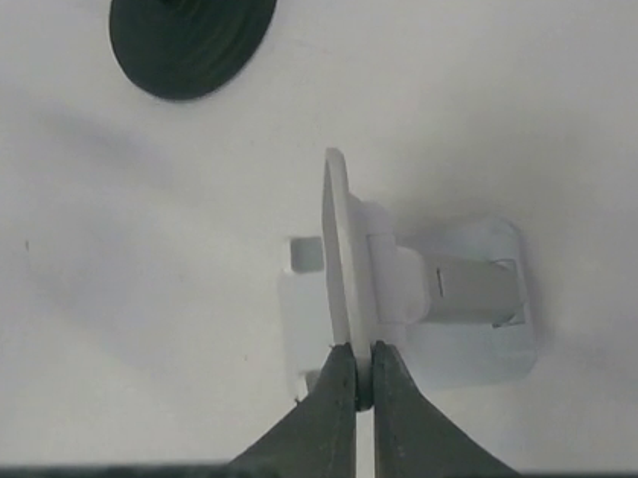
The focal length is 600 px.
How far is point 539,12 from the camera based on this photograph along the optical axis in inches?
10.24

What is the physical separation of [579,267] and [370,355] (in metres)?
0.14

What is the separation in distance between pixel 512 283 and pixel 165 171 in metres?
0.22

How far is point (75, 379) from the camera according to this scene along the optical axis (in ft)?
1.19

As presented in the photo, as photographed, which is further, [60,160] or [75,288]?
[60,160]

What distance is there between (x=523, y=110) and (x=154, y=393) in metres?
0.24

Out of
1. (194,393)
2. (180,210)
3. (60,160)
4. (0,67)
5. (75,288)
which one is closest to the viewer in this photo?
(194,393)

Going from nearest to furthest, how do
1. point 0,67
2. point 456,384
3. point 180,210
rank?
point 456,384, point 180,210, point 0,67

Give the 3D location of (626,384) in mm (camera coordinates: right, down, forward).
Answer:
(118, 55, 214)

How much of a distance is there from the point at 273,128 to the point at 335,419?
244mm

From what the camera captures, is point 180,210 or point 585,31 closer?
point 585,31

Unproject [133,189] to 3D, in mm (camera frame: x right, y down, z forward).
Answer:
(-109, -28, 366)

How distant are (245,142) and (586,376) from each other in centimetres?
20.8

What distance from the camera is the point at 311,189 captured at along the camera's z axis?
0.993 feet

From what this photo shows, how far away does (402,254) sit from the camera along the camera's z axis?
167 mm

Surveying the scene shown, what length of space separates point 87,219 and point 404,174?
0.692 ft

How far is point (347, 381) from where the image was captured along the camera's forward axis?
11.6cm

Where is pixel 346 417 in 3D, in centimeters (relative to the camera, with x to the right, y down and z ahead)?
(0.5, 3.0, 9.6)

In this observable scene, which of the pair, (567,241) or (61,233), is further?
(61,233)

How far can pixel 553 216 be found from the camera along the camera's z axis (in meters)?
0.24

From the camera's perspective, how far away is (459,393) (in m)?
0.25

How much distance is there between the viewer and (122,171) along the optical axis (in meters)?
0.37

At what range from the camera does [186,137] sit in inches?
13.86
